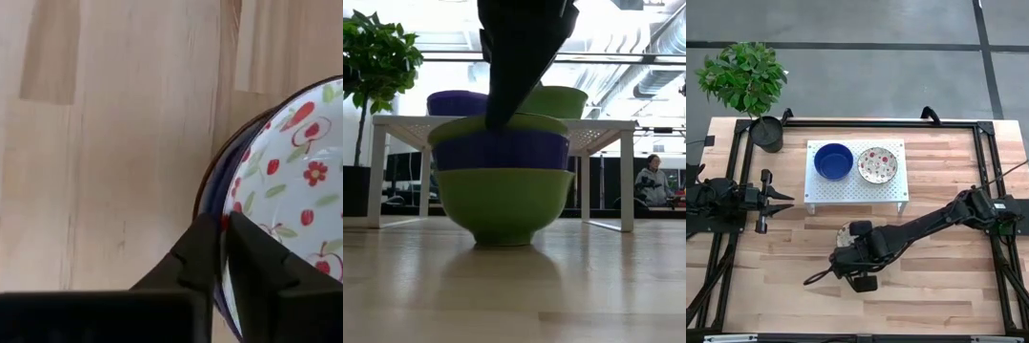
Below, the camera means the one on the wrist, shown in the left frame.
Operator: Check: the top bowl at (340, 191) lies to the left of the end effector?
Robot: No.
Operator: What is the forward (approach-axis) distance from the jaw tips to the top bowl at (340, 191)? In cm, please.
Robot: 3.9 cm.
